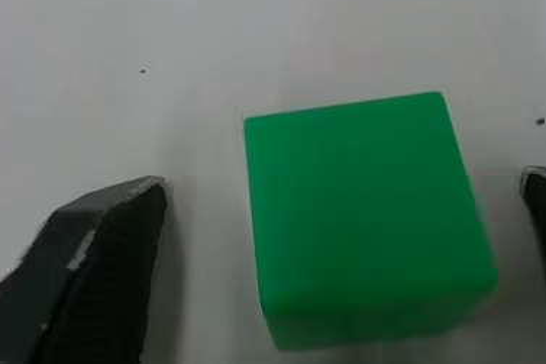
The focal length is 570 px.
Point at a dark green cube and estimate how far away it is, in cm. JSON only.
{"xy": [362, 218], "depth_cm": 7.4}
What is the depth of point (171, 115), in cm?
10.7
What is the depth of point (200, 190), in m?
0.099
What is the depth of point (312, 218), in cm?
7.4
